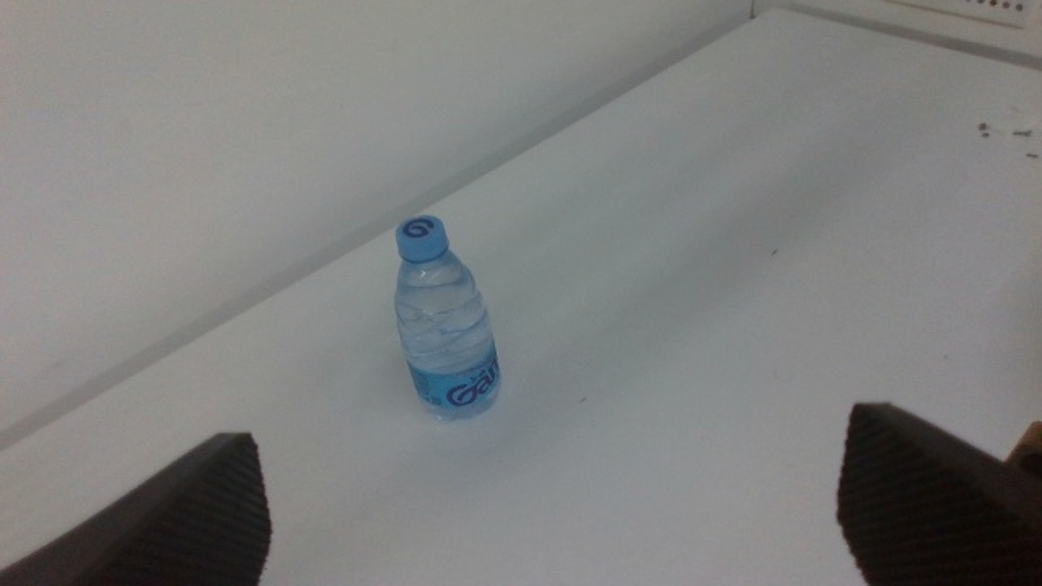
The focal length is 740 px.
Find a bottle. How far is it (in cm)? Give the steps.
Location: (440, 303)
Endpoints: (397, 326), (484, 308)
Size in pixels = sqrt((484 - 397)^2 + (326 - 308)^2) = 89 px
Real size: about 5.9 cm
Distance = focal length * real size / size in pixels = 740 * 5.9 / 89 = 49.1 cm
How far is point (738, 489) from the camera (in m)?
0.488
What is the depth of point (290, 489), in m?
0.530
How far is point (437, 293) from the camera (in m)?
0.476
